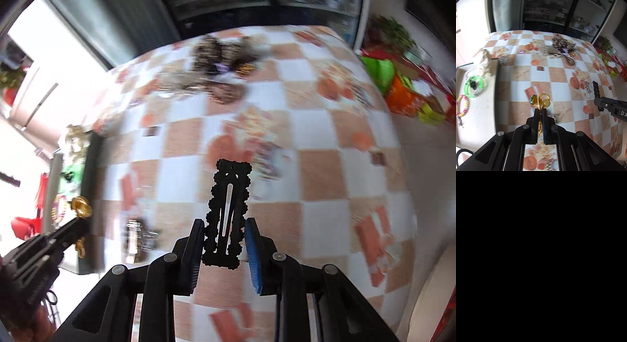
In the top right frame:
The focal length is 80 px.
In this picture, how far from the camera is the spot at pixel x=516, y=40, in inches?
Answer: It's about 14.2 inches away.
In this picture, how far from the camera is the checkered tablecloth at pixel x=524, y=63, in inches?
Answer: It's about 11.4 inches away.
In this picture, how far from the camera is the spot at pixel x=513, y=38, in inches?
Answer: It's about 14.4 inches away.
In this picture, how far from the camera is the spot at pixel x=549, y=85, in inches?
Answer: It's about 10.2 inches away.
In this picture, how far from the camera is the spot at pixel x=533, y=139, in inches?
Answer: It's about 2.5 inches away.
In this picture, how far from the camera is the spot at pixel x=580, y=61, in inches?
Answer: It's about 13.9 inches away.
